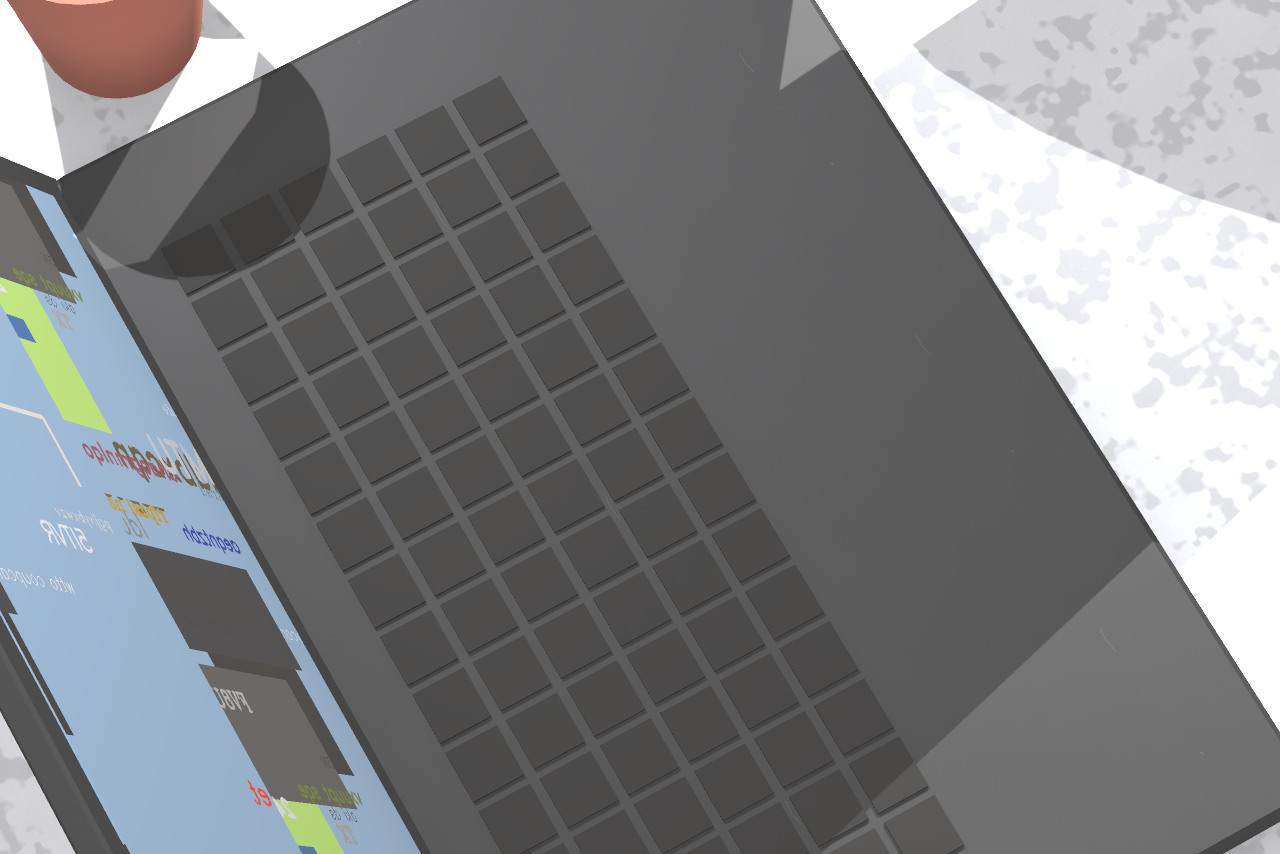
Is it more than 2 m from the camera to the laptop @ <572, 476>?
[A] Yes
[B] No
B
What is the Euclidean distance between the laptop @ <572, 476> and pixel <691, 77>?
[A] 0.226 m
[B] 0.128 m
B
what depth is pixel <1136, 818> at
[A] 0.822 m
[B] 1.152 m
B
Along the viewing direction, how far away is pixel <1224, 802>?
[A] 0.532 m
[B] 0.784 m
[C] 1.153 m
C
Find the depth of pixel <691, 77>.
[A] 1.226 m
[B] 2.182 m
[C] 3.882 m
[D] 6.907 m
A
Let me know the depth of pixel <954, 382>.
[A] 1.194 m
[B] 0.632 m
A
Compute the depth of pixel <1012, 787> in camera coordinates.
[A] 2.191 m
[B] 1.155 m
B
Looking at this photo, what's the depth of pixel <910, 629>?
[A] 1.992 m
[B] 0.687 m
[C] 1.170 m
C
